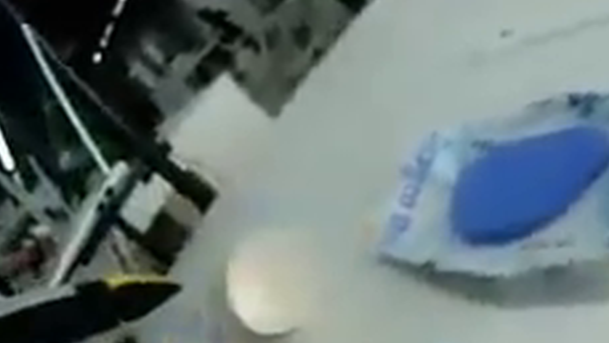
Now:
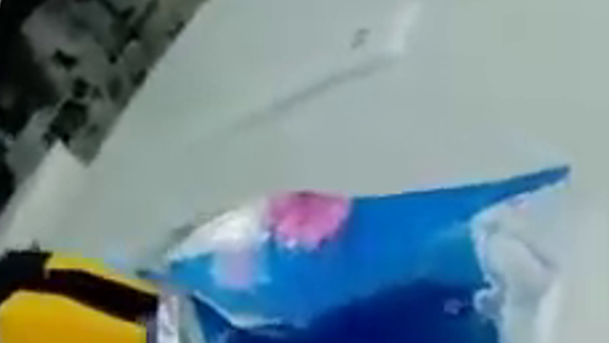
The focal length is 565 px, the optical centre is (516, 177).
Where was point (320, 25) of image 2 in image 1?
out of view
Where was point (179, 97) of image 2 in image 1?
[441, 16]
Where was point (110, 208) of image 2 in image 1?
[365, 111]
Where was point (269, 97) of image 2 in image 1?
[606, 8]
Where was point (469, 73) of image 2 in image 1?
out of view
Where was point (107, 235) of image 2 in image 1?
[373, 131]
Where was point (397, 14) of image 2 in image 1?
out of view
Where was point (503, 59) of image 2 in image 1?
out of view
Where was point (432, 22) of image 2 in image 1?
out of view
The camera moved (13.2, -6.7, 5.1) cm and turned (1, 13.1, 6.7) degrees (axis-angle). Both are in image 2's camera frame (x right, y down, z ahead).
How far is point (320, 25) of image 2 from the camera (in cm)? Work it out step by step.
Same point in image 1: out of view, so can't triangulate
Depth by eye: about 40.8 cm
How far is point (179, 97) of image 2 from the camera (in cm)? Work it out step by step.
Same point in image 1: (441, 16)
Lens distortion: too large to triangulate
Depth by eye: about 55.9 cm
